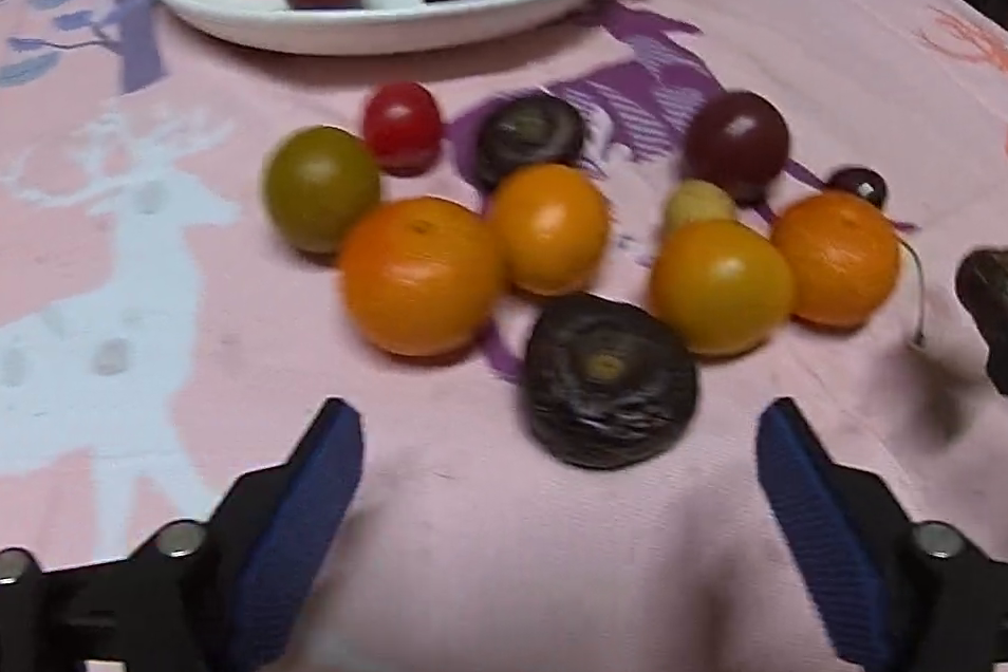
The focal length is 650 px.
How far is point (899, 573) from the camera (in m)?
0.066
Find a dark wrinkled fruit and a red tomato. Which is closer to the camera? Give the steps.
Dark wrinkled fruit: pixel (610, 386), depth ≈ 14.8 cm
Red tomato: pixel (398, 123), depth ≈ 20.8 cm
Compare the depths: 14.8 < 20.8
Answer: dark wrinkled fruit
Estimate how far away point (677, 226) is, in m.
0.193
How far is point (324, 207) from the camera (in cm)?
17.1
